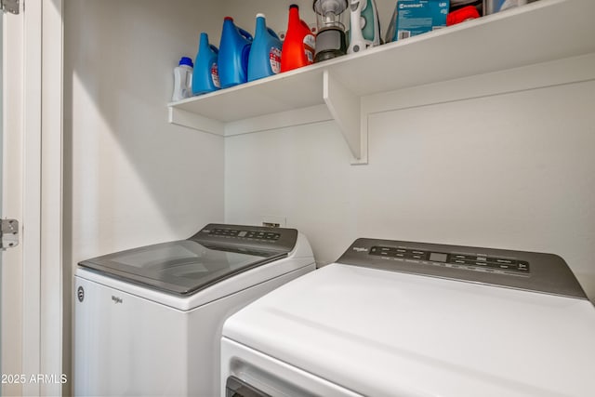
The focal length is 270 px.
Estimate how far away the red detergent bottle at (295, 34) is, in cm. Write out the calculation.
Opposite edges: (295, 3), (287, 71)
Actual size ~ 30.5 cm
Apparent size = sqrt((295 - 287)**2 + (71 - 3)**2) = 68 px
Distance from the camera = focal length * actual size / apparent size = 270 * 30.5 / 68 = 121.1 cm
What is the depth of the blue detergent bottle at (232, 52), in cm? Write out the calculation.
Opposite edges: (231, 17), (221, 88)
Actual size ~ 37.0 cm
Apparent size = sqrt((231 - 221)**2 + (88 - 17)**2) = 72 px
Distance from the camera = focal length * actual size / apparent size = 270 * 37.0 / 72 = 138.8 cm
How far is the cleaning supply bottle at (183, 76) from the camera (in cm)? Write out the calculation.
Opposite edges: (183, 56), (181, 99)
Actual size ~ 25.4 cm
Apparent size = sqrt((183 - 181)**2 + (99 - 56)**2) = 43 px
Distance from the camera = focal length * actual size / apparent size = 270 * 25.4 / 43 = 159.5 cm
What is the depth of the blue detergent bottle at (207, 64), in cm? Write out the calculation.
Opposite edges: (202, 32), (206, 93)
Actual size ~ 33.6 cm
Apparent size = sqrt((206 - 202)**2 + (93 - 32)**2) = 61 px
Distance from the camera = focal length * actual size / apparent size = 270 * 33.6 / 61 = 148.7 cm
